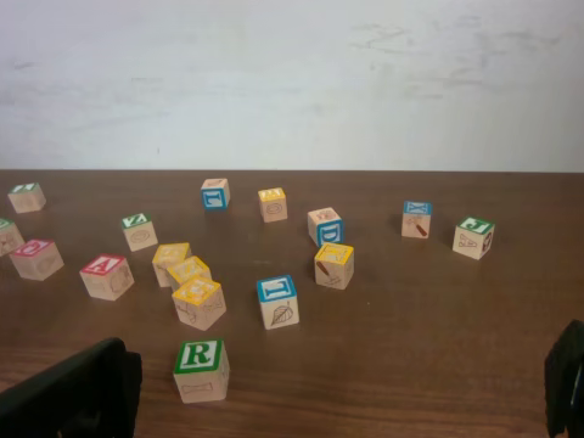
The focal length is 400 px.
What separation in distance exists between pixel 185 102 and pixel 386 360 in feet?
1.633

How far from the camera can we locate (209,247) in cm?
46.2

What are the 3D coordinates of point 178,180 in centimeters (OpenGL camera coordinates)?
(-18.0, 6.1, -64.6)

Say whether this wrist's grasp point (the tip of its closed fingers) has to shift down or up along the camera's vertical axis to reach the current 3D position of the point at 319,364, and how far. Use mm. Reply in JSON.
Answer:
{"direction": "down", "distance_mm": 77}

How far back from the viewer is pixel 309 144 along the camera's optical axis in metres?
0.626

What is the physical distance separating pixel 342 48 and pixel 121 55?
1.088 ft

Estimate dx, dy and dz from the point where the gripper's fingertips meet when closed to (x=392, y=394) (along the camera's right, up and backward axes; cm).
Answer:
(6.4, -9.0, -17.9)

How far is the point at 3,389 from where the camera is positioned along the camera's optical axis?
1.018 ft

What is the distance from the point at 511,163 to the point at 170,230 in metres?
0.506

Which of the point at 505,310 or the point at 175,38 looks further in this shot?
the point at 175,38

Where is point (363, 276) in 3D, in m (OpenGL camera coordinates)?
(0.072, -0.058, -0.393)

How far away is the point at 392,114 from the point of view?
1.908 ft

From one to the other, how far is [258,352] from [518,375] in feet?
0.649

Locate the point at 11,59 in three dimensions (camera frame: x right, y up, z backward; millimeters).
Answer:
(-431, 247, -640)

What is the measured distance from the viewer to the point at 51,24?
0.604 meters

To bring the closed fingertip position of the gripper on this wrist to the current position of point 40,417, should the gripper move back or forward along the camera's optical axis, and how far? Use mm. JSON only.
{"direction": "back", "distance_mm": 28}

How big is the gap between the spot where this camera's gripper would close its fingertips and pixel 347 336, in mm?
242

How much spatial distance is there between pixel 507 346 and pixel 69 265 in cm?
44.4

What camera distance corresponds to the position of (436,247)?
1.398 feet

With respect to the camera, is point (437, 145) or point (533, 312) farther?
point (437, 145)

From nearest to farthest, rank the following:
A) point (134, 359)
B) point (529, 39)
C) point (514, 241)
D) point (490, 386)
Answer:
point (134, 359) < point (490, 386) < point (514, 241) < point (529, 39)

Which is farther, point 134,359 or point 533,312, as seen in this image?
point 533,312

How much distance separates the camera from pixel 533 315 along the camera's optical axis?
0.326 metres

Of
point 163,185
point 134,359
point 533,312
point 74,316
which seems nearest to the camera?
point 134,359

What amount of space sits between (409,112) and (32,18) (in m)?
0.571

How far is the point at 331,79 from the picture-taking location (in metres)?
0.573

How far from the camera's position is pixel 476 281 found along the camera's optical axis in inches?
14.61
